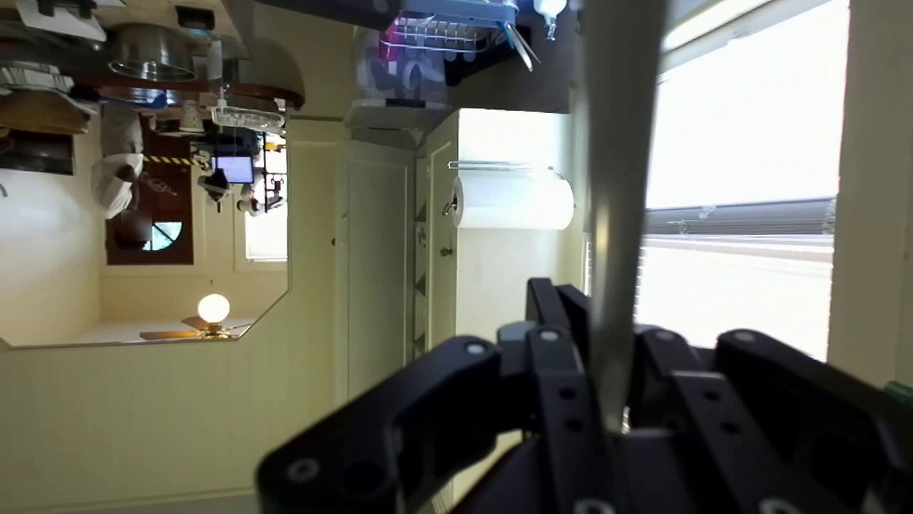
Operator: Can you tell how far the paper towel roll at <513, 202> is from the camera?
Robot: Roughly 1.285 m from the viewpoint.
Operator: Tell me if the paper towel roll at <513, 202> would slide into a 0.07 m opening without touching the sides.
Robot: No
